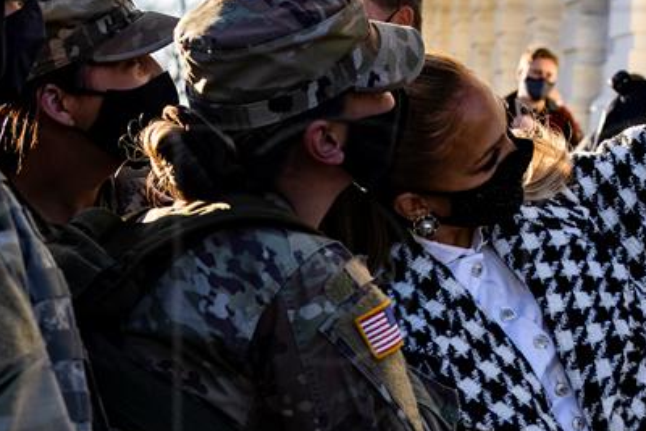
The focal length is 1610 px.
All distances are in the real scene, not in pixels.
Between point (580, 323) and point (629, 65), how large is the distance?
42.5 ft

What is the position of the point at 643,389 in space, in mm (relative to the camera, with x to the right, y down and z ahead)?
(532, 289, 2674)

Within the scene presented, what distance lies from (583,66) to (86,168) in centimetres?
1492

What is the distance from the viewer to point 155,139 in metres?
2.24

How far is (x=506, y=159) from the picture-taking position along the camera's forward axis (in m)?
2.61

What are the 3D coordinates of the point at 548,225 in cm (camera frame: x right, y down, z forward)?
(38, 2, 274)

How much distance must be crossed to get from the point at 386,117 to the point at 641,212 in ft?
2.57

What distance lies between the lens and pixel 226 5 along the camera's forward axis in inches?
83.6

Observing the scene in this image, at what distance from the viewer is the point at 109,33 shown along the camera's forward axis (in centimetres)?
300

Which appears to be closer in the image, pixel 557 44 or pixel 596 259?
pixel 596 259

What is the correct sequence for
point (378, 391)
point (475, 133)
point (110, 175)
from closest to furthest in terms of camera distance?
point (378, 391) → point (475, 133) → point (110, 175)

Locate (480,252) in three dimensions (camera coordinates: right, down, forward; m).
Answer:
(0.27, 0.06, 2.73)

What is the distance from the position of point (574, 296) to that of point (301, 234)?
0.79m

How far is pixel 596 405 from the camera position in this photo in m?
2.63

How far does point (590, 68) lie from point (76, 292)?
52.0 feet

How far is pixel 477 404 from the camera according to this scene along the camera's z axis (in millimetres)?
2563

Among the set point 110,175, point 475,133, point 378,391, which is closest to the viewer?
point 378,391

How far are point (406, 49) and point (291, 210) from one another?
29cm

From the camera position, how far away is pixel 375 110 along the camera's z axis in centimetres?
218

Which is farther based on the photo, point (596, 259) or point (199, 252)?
point (596, 259)

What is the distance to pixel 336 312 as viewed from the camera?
194cm

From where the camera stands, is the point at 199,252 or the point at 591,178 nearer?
the point at 199,252

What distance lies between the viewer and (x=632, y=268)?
9.13 ft
